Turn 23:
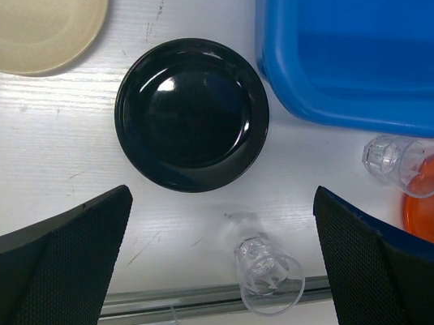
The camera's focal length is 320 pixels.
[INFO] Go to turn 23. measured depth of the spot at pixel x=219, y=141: 0.33 meters
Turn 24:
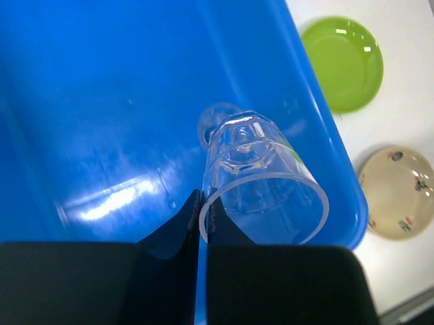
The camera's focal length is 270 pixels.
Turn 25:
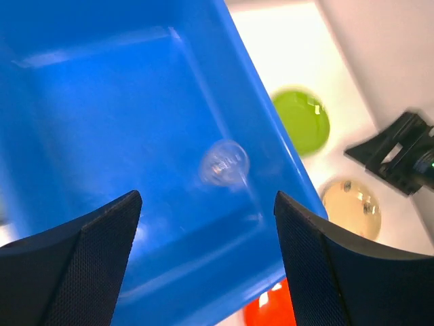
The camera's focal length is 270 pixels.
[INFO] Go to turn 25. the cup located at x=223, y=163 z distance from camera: 0.45 meters
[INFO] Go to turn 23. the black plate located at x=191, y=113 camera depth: 0.32 meters
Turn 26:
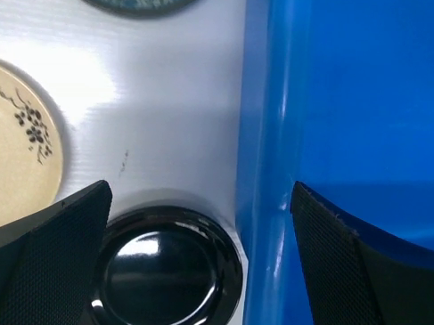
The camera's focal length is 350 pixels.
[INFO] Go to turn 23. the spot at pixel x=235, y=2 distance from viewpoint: 0.31 meters
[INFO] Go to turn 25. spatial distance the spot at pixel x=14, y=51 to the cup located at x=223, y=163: 0.38 meters
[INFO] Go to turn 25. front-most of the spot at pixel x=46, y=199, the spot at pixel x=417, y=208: the spot at pixel x=46, y=199
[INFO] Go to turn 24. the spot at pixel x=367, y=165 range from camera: 0.42 meters
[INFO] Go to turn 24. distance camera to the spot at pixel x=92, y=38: 0.36 meters
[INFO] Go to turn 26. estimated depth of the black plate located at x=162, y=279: 0.31 meters
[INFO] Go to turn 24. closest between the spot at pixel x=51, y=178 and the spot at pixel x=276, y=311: the spot at pixel x=276, y=311
